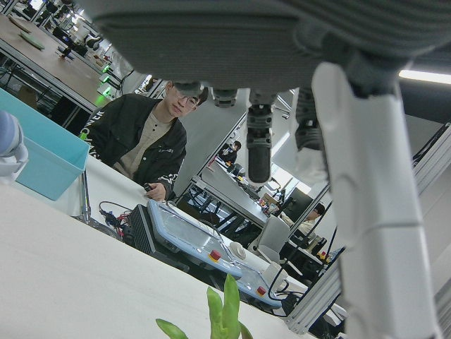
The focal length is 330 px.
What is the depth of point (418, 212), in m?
0.073
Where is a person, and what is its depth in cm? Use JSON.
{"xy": [151, 142], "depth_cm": 165.8}
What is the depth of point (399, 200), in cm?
7.2
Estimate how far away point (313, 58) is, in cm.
8.6
